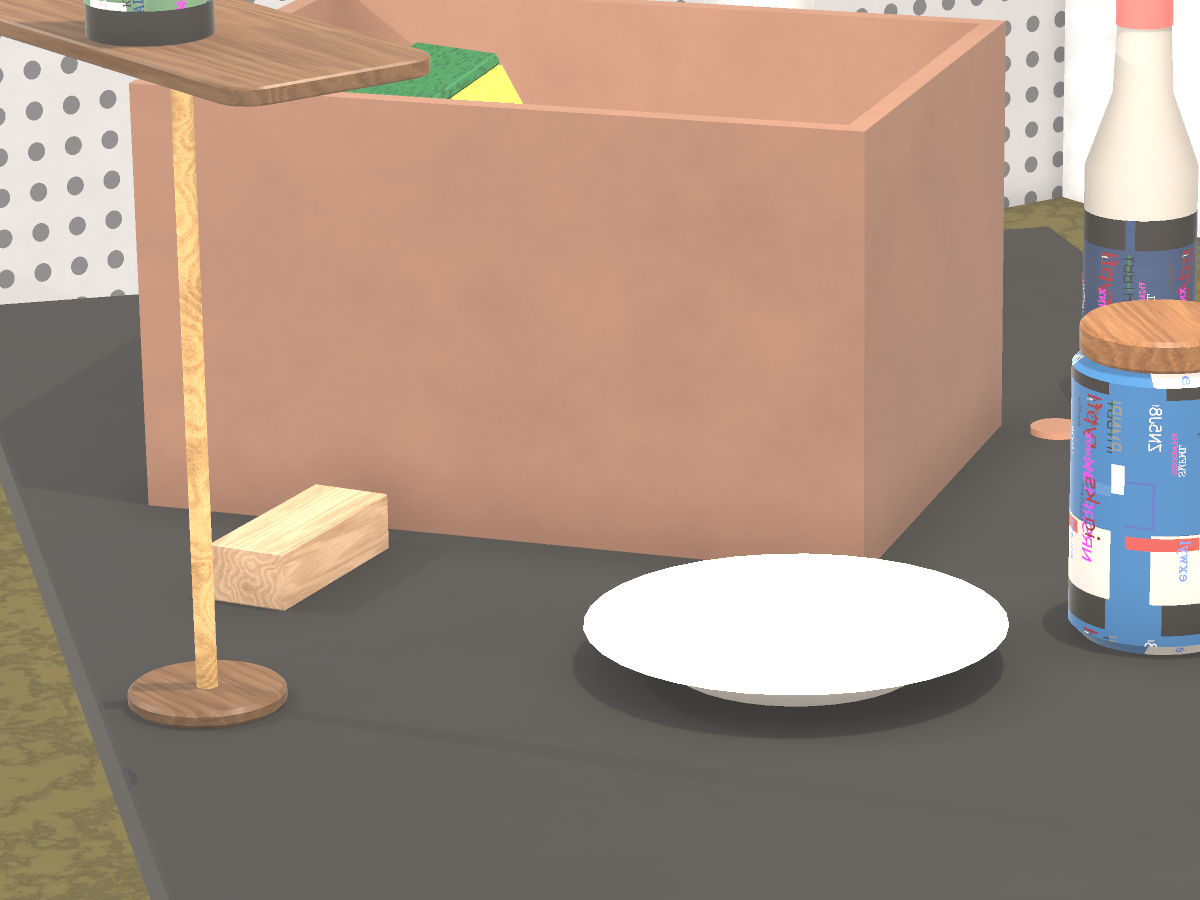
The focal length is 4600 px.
Prompt: What is the true 3D distance from the block near x=299, y=547 to the plate near x=796, y=627? Reply in plain English.
Response: 0.8 feet or so.

Prompt: Give the 3D distance separating the spot at pixel x=265, y=260 and the key near x=1052, y=429. Reply in plain English.
Response: 1.4 feet or so.

Prompt: For this image, determine the depth of the plate near x=796, y=627. Reply in plain English.
Response: I'd say 7.0 feet.

Prompt: Say the depth of the block near x=299, y=547. Reply in plain English.
Response: Maybe 7.2 feet.

